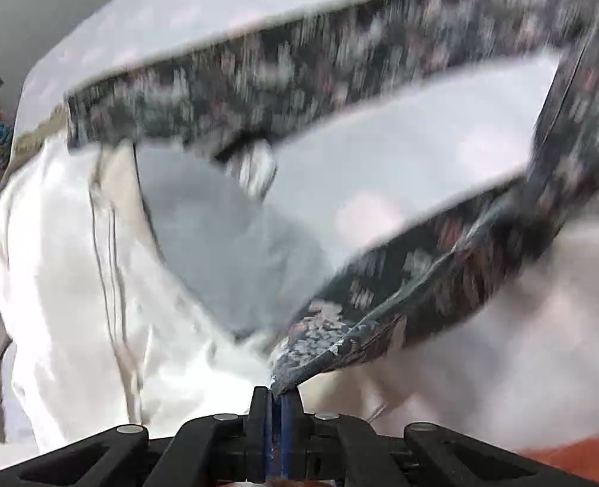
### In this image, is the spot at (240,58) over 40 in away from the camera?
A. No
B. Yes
A

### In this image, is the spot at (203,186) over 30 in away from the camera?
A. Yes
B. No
B

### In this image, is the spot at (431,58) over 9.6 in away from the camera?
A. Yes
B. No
A

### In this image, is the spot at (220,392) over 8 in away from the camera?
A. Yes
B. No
A

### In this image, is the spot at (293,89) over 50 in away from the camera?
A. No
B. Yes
A

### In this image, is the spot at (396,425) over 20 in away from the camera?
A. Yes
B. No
B

